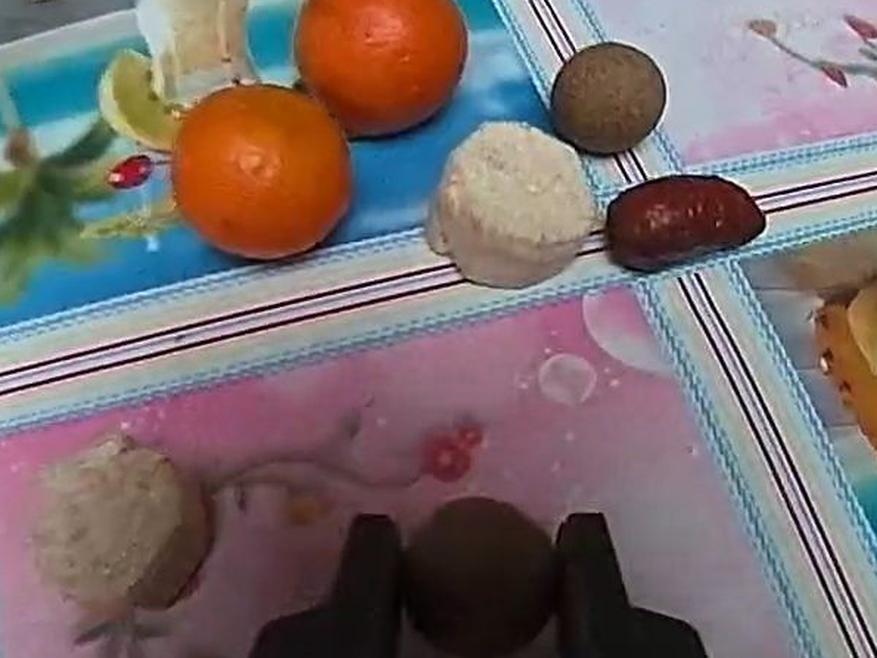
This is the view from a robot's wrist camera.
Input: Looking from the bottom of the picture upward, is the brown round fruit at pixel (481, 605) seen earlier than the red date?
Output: Yes.
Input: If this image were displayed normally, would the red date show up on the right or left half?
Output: Right.
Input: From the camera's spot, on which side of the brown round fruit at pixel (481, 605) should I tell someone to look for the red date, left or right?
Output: Right.
